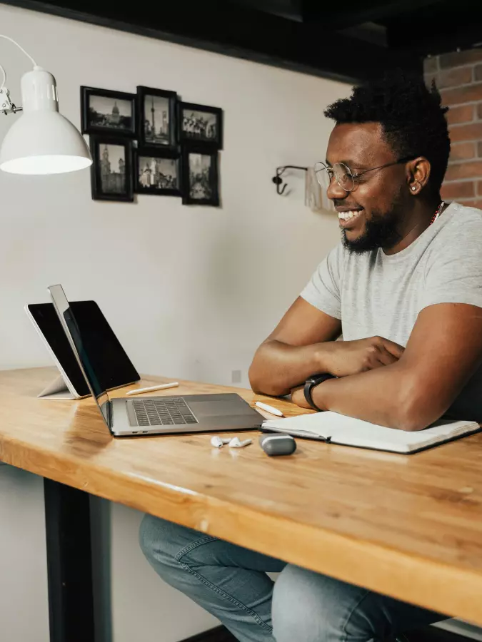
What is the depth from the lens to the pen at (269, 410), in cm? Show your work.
Edge pixels: (255, 402), (283, 416)
Real size across the view ≈ 6.2 cm
Size in pixels = sqrt((283 - 255)^2 + (416 - 402)^2) = 31 px
Focal length ≈ 720 px
Depth = focal length * real size / size in pixels = 720 * 6.2 / 31 = 144.0 cm
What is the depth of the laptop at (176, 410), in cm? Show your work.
Edge pixels: (49, 290), (261, 427)
Real size across the view ≈ 46.9 cm
Size in pixels = sqrt((261 - 49)^2 + (427 - 290)^2) = 252 px
Depth = focal length * real size / size in pixels = 720 * 46.9 / 252 = 134.0 cm
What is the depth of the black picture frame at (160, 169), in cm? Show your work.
Edge pixels: (157, 149), (157, 195)
Real size across the view ≈ 15.4 cm
Size in pixels = 195 - 149 = 46 px
Depth = focal length * real size / size in pixels = 720 * 15.4 / 46 = 241.0 cm
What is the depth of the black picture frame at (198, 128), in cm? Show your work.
Edge pixels: (180, 101), (221, 149)
Real size across the view ≈ 21.9 cm
Size in pixels = sqrt((221 - 180)^2 + (149 - 101)^2) = 63 px
Depth = focal length * real size / size in pixels = 720 * 21.9 / 63 = 250.3 cm
